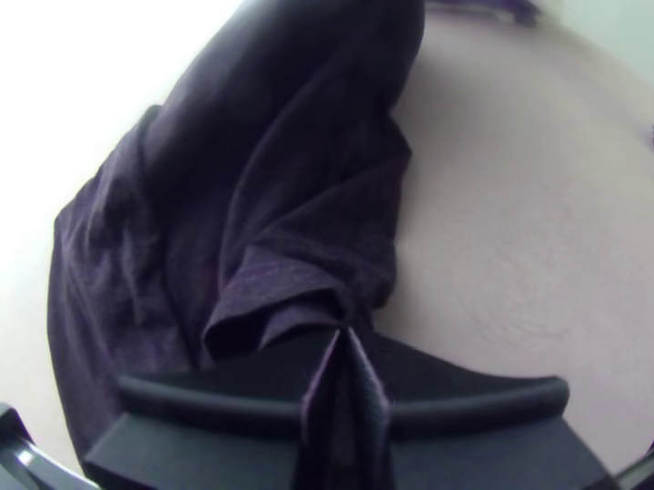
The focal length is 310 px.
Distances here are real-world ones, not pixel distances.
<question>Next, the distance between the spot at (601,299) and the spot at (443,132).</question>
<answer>roughly 7 inches</answer>
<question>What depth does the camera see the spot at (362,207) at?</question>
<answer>roughly 7 inches</answer>
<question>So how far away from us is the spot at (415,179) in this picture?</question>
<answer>roughly 8 inches</answer>
